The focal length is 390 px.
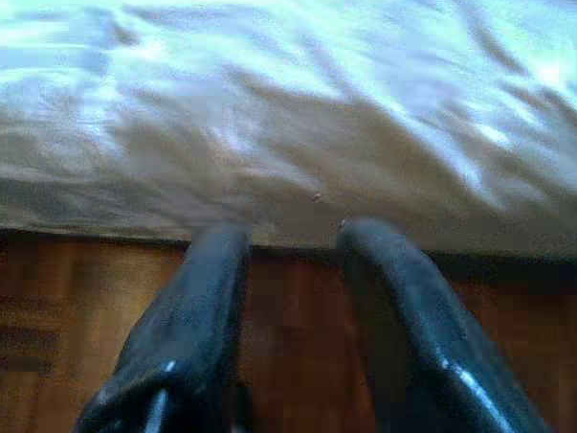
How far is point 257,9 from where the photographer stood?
29.5cm

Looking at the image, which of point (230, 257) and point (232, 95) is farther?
point (232, 95)

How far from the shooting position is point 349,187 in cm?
32.0

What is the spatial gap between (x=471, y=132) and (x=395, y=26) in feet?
0.324

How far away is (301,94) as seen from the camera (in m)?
0.287

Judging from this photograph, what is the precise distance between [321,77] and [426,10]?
0.321ft

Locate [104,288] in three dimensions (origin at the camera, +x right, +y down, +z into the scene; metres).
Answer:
(-0.417, 0.164, 0.863)

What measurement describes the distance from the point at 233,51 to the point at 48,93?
150mm

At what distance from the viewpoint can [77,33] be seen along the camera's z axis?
299mm

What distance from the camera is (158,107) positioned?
0.965 feet

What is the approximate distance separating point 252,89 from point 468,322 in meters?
0.260

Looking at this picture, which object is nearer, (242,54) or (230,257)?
(230,257)

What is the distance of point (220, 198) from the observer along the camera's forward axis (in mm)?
347

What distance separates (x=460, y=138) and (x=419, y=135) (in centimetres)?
3.1

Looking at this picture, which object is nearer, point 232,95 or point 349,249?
point 349,249

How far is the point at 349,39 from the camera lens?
0.290m

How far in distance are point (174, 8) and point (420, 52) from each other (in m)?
0.193

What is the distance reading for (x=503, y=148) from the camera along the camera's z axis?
0.291 metres

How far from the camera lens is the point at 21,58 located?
0.980 ft

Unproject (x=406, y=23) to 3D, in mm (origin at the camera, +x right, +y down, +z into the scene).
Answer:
(89, -147, 292)

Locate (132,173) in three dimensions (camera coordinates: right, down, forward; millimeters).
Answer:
(-131, -36, 320)
